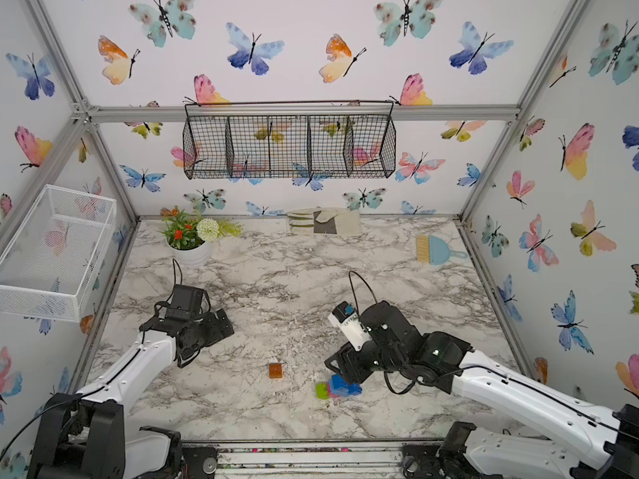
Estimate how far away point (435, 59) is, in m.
0.875
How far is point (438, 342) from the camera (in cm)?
55.9
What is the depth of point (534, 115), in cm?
93.6
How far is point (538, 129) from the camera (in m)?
0.920
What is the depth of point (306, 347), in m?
0.930
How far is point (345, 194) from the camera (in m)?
1.211
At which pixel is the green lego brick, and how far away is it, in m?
(321, 391), 0.835 m
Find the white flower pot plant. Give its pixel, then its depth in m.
(188, 236), 0.987 m
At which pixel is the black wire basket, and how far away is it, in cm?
(244, 139), 99.2 cm
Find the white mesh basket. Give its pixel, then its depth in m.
(59, 247), 0.894 m
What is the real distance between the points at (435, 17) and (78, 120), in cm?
91.5
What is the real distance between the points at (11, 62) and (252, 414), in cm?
93.5
